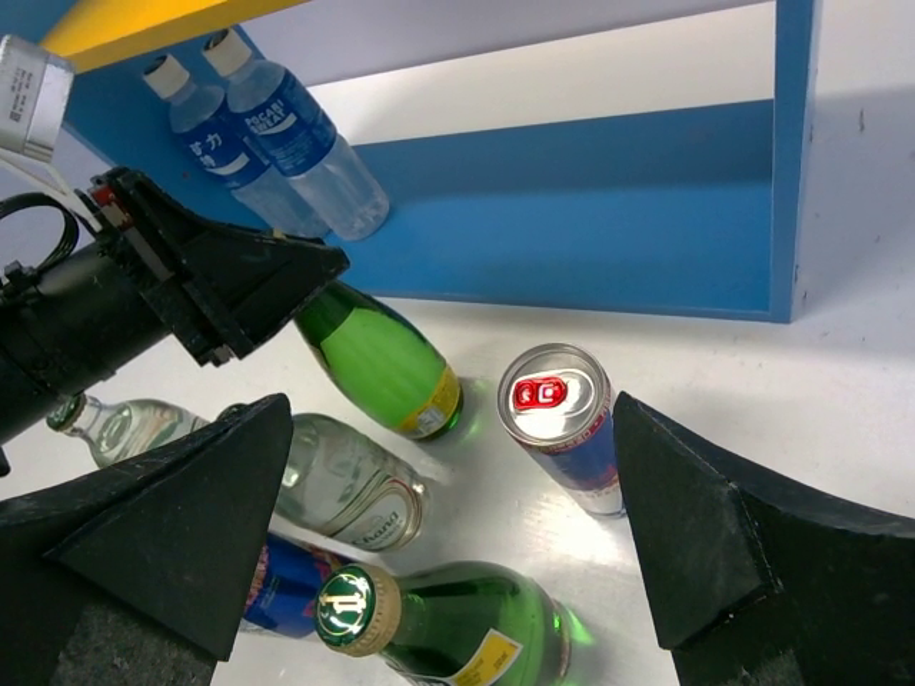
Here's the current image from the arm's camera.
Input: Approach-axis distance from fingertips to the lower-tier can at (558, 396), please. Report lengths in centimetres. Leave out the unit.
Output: 6.1
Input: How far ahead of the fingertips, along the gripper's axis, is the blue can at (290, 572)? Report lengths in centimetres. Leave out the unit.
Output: 1.3
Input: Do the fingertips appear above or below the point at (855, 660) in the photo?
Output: above
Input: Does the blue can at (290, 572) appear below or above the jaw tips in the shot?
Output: below
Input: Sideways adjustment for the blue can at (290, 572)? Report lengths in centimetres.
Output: left: 8.8
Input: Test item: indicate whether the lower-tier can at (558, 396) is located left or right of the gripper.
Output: right
